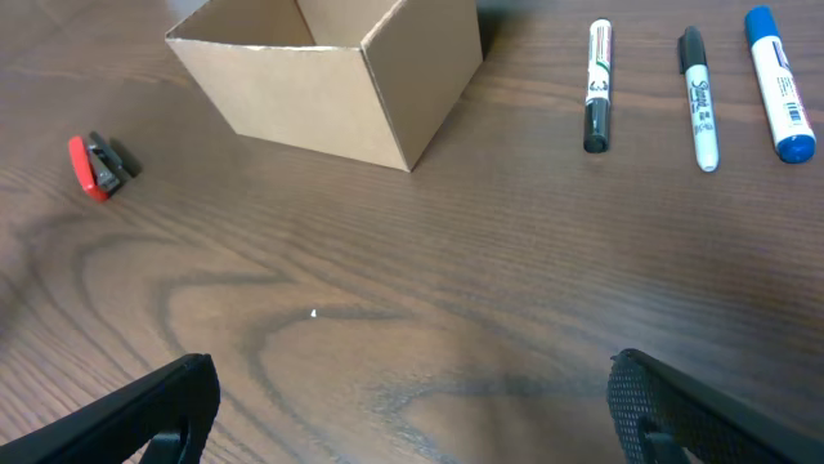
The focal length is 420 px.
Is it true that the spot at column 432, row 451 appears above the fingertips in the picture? No
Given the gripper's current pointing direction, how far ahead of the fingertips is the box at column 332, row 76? About 19.2 cm
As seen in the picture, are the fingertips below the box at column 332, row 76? Yes
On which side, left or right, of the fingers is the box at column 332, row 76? Left
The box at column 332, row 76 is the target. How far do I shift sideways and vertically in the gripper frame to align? 4.6 cm to the left and 5.1 cm up
